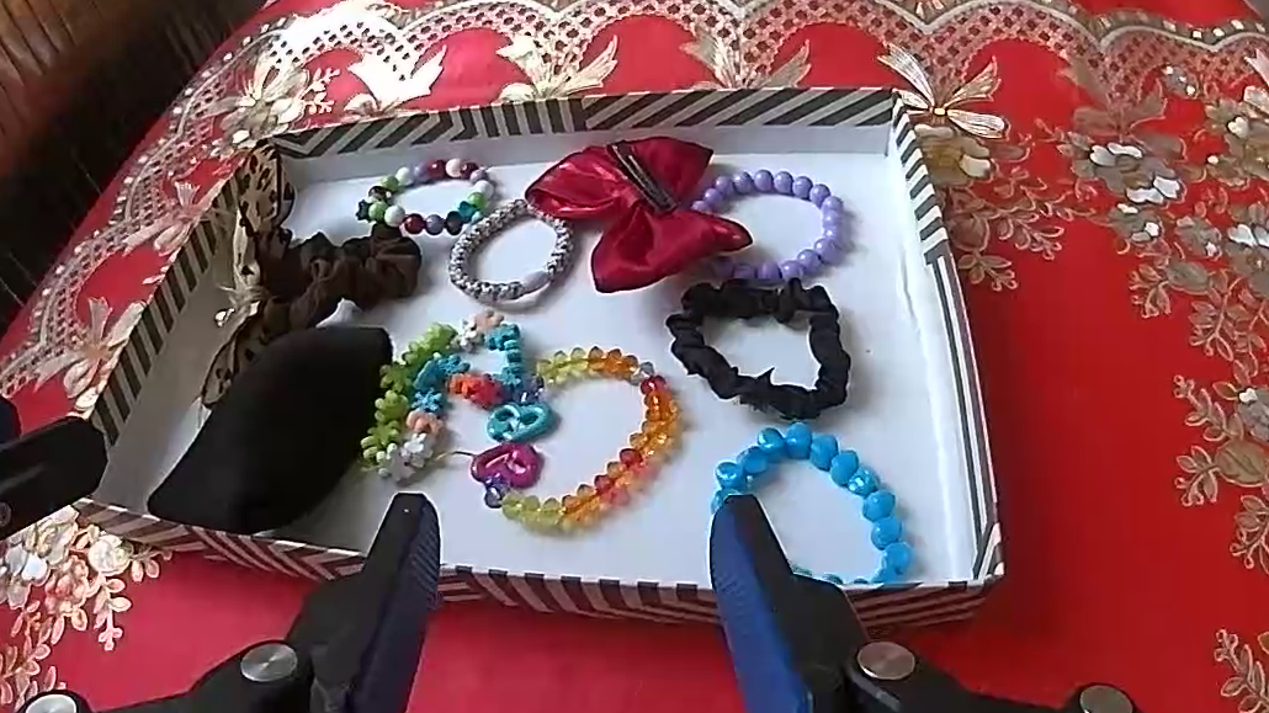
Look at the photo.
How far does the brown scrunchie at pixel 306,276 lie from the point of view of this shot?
13.2 in.
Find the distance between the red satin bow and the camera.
12.0 in.
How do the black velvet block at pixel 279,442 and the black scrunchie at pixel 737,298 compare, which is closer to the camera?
The black velvet block.
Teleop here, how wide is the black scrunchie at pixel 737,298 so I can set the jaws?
2.4 in.
